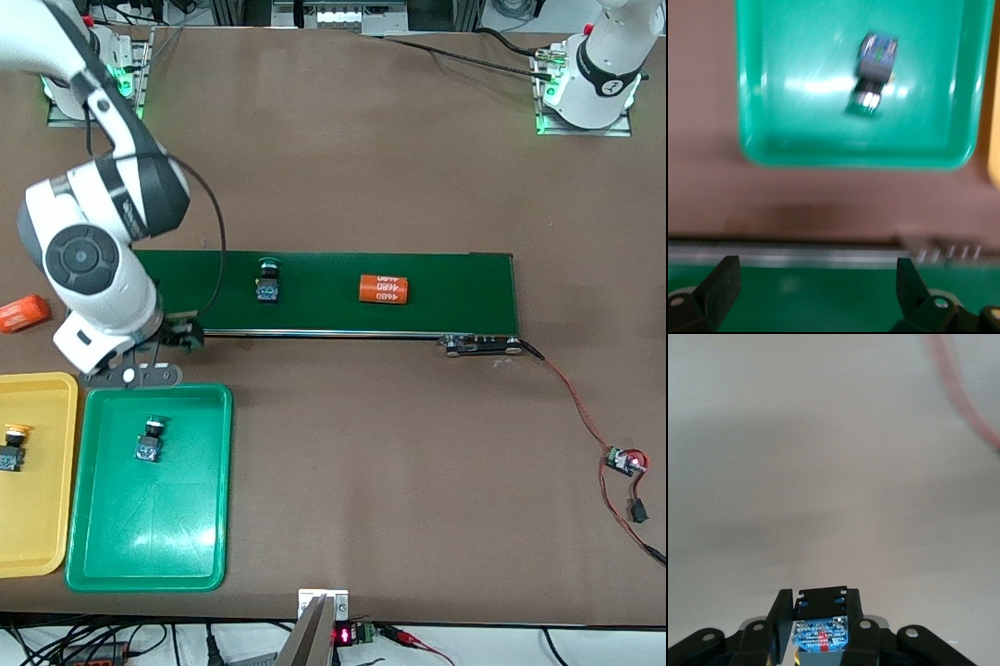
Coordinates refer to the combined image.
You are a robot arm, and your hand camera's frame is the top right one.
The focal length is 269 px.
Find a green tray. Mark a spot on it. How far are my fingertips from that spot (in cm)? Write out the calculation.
Where the fingertips would meet: at (820, 264), depth ≈ 16.4 cm
Green tray: at (789, 132), depth ≈ 29.6 cm
Ahead = object depth - fingertip depth = 29.6 - 16.4 = 13.2 cm
Right of the fingertips ≈ -4.3 cm
Down from the fingertips ≈ -9.8 cm
Straight-line distance = sqrt(ahead^2 + right^2 + down^2) = sqrt(13.2^2 + (-4.3)^2 + (-9.8)^2) = 17.0 cm
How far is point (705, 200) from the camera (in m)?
0.305
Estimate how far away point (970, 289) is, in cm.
27.0
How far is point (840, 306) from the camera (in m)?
0.262
